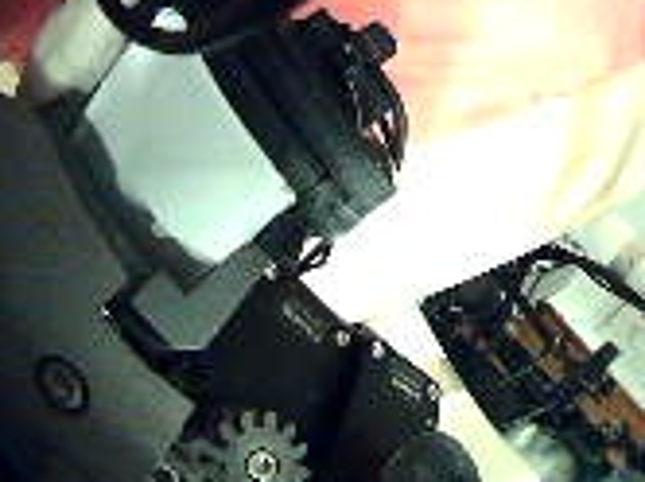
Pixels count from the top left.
What's the depth to the surface at x=522, y=223 in mm?

311

Depth-wise, which is further back, the surface at x=495, y=277 or the surface at x=596, y=355?

surface at x=495, y=277

Quick one: depth of the surface at x=592, y=332 in mm?

1310

Of the surface at x=584, y=157 and the surface at x=565, y=382, which one is farther from the camera?

surface at x=565, y=382

Looking at this photo, what's the depth of the surface at x=444, y=254 in mm?

306

Please compute the straight-line distance between the surface at x=522, y=223 and the surface at x=565, y=382. Answer in mm.

255

